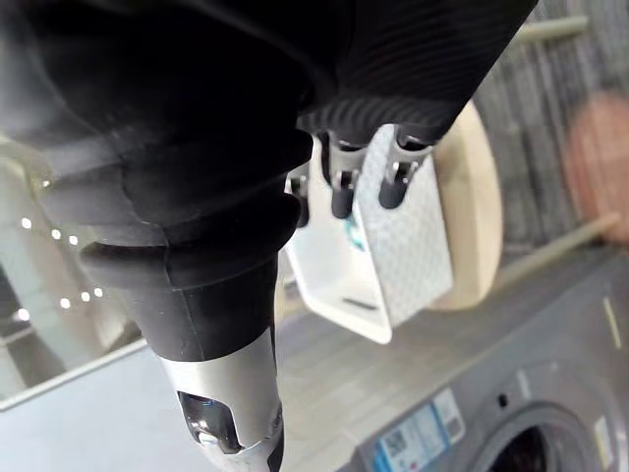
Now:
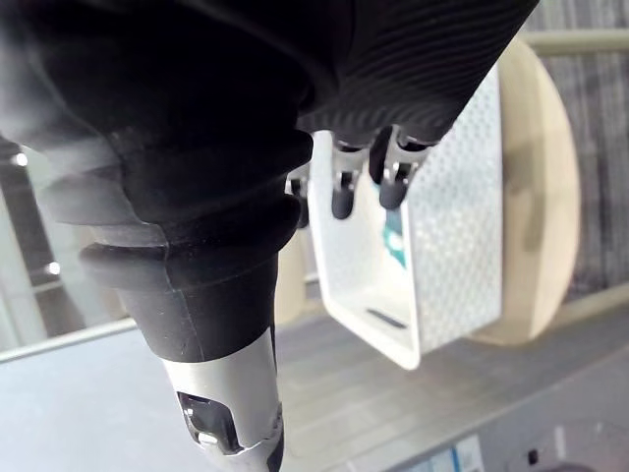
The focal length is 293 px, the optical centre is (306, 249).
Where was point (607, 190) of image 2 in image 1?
[533, 161]
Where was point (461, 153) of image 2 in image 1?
hidden
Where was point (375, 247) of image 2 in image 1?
[341, 245]
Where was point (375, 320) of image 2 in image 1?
[350, 306]
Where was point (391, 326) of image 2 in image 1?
[364, 310]
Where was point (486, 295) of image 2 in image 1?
[437, 268]
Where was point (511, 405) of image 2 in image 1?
[473, 358]
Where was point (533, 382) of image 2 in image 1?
[489, 335]
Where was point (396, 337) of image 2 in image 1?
[369, 318]
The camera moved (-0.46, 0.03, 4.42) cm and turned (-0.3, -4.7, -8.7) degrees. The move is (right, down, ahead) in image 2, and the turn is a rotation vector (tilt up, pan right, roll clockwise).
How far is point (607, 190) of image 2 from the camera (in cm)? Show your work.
Same point in image 1: (533, 161)
Lens distortion: too large to triangulate
Estimated depth ≈ 55.3 cm
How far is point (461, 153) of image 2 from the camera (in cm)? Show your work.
Same point in image 1: hidden, so can't triangulate
Estimated depth ≈ 32.2 cm
